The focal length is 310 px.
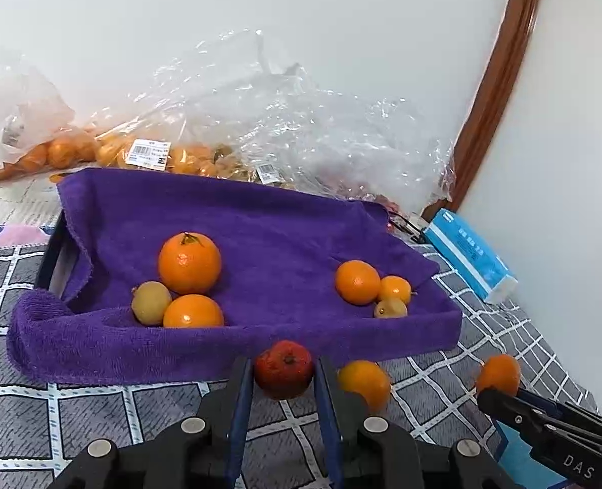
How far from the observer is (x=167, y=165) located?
1.138 ft

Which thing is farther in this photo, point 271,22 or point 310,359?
point 271,22

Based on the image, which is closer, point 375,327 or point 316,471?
point 316,471

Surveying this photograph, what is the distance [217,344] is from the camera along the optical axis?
140mm

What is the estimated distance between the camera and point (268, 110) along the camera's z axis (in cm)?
41.0

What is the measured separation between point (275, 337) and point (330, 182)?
1.011 feet

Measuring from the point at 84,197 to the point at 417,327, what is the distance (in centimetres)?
28.3

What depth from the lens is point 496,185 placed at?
612 millimetres

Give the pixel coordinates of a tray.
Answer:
[50,260]

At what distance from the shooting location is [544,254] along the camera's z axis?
498 mm

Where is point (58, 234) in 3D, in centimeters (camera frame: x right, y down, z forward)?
(-16.1, -1.3, 16.2)

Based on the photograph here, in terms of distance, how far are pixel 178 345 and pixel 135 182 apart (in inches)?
7.82

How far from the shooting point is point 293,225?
346 mm

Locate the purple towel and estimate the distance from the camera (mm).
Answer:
(237, 225), 306 mm

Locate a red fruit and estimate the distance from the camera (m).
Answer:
[284,369], 0.107 m

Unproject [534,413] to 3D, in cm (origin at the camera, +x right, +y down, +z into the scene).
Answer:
(14.2, 9.3, 12.5)

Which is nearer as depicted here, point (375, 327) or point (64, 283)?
point (64, 283)

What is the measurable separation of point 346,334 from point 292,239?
14.4cm

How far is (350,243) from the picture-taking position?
352mm

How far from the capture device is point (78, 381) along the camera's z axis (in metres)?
0.11
